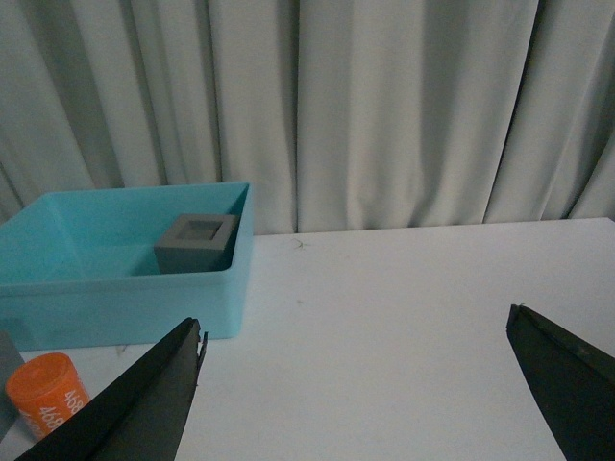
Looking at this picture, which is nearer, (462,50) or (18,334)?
(18,334)

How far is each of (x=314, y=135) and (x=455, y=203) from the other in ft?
0.88

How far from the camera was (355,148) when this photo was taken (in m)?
0.56

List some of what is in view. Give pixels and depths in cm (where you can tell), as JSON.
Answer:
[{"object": "box", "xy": [124, 308]}, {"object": "orange cylinder", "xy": [43, 395], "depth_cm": 29.9}]

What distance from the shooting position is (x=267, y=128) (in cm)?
54.8

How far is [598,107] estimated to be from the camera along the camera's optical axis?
1.845ft

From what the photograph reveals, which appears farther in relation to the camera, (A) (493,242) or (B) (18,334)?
(A) (493,242)

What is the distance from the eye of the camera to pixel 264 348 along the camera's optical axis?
43.9 centimetres

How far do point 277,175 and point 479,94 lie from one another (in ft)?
1.02

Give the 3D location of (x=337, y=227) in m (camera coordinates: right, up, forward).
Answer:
(0.050, 0.014, 0.649)

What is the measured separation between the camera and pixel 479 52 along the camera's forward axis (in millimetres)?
494

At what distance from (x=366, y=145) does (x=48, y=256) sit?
19.65 inches

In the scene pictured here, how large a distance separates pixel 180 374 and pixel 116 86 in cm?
52.3

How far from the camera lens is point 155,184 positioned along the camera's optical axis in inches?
23.44

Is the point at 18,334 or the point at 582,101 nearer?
the point at 18,334

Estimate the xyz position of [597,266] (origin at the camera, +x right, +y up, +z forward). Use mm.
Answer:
(424, -46, 555)

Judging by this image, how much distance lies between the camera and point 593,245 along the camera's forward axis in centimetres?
60.1

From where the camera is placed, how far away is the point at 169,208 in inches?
23.41
